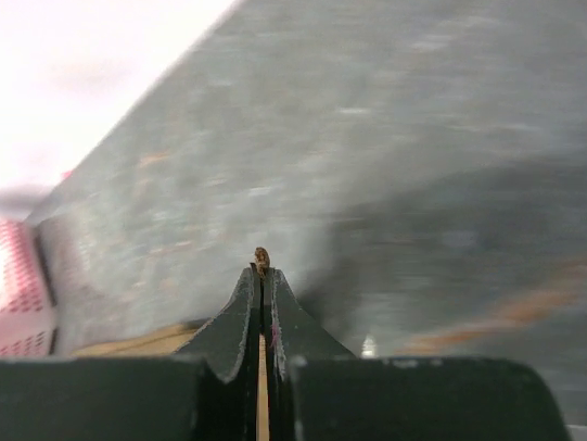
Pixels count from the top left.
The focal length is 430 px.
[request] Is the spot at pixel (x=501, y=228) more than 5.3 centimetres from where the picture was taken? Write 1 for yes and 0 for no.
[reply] 1
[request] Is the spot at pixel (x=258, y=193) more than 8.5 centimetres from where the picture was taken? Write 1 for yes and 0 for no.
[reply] 1
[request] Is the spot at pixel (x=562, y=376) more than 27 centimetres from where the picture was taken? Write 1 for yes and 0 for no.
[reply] 0
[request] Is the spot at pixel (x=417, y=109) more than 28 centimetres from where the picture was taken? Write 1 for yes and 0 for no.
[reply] 0
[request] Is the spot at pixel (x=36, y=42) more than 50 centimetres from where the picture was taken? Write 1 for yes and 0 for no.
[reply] 0
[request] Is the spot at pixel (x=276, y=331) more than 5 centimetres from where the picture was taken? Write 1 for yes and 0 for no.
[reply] 1
